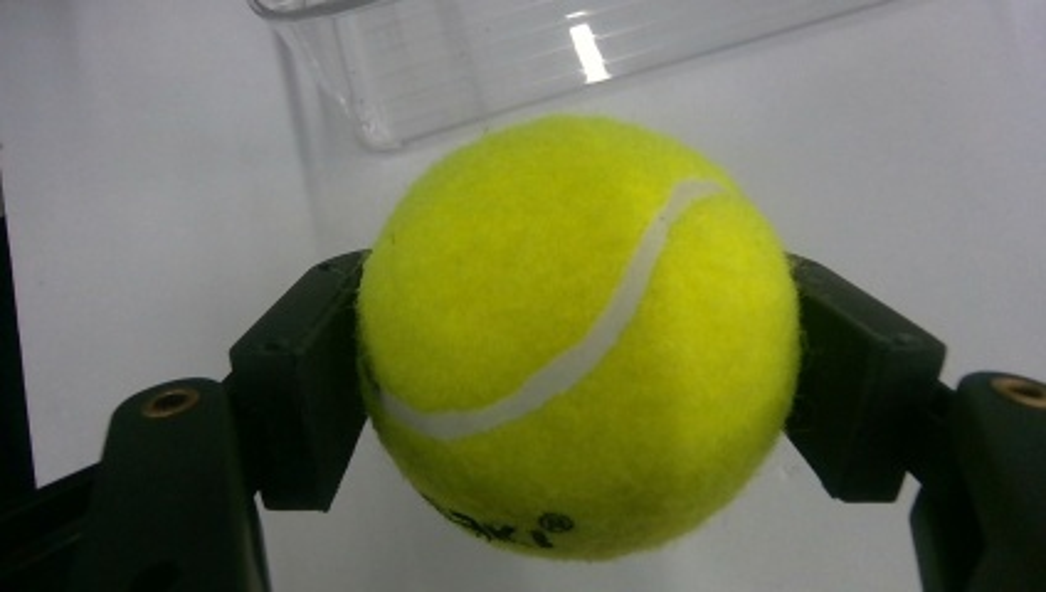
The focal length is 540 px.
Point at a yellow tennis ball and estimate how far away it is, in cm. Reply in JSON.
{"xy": [580, 334], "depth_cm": 6.5}
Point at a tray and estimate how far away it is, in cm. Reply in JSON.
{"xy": [556, 62], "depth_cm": 20.3}
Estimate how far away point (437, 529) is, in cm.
17.8
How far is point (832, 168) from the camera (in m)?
0.190
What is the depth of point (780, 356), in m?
0.073
